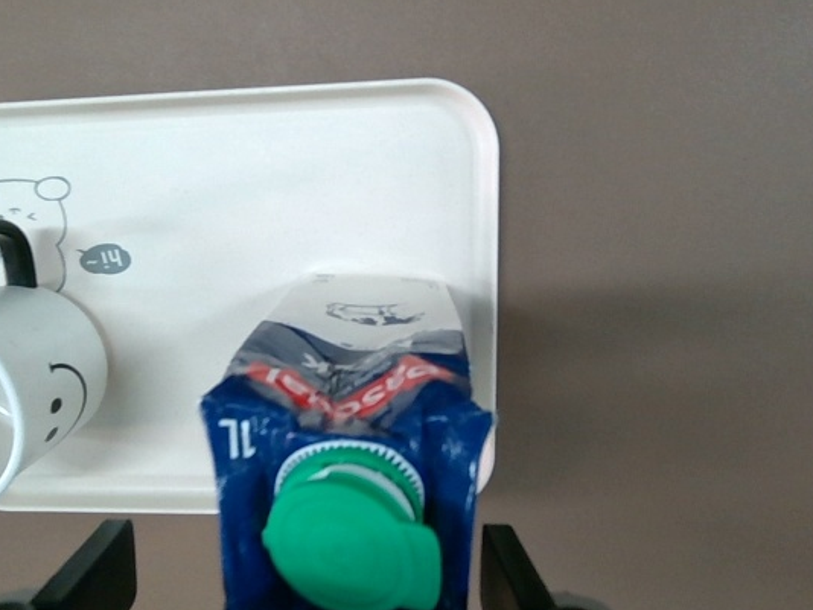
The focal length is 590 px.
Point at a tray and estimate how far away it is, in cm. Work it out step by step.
Location: (171, 212)
Opposite edges: (189, 94), (213, 511)
Size in the image = sqrt((213 - 189)^2 + (511 - 94)^2) = 418 px
Physical size ≈ 22.5 cm
Distance = focal length * physical size / size in the image = 590 * 22.5 / 418 = 31.8 cm
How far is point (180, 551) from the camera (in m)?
0.346
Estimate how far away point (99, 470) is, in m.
0.340
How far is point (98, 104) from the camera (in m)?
0.295
